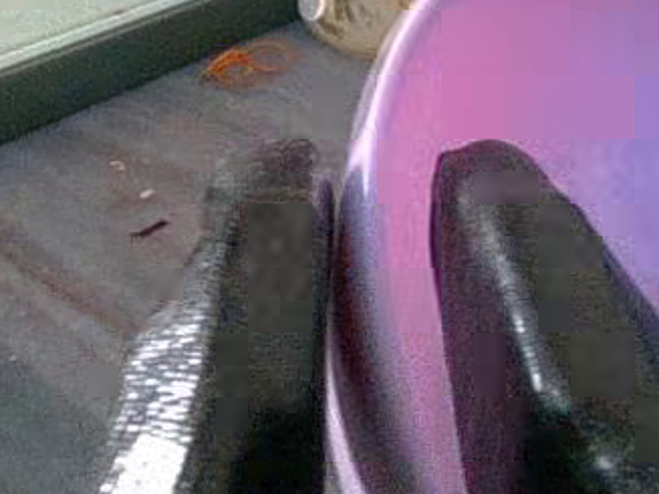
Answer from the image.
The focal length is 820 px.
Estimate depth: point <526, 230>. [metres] Somewhere near 0.074 m.
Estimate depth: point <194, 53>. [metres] Somewhere near 0.304 m.
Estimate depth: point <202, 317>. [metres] Somewhere near 0.066 m.
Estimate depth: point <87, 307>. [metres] Somewhere near 0.199 m.
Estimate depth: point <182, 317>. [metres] Somewhere near 0.067 m.
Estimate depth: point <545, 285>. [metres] Somewhere near 0.068 m.
